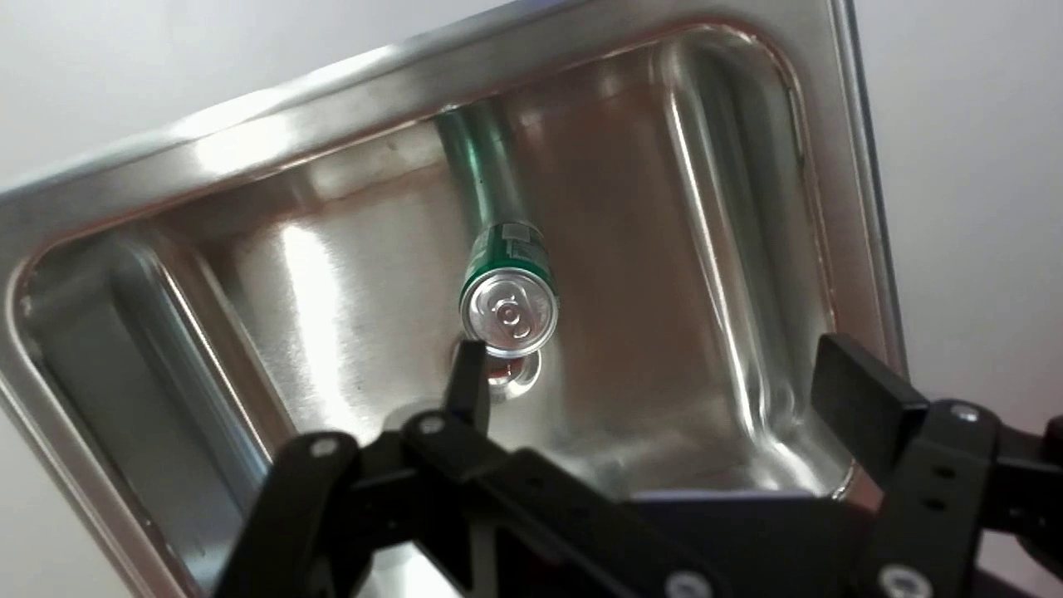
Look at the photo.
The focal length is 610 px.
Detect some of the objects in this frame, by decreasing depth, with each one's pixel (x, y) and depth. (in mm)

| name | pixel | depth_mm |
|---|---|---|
| stainless steel sink | [210, 291] | 408 |
| green soda can | [508, 300] | 332 |

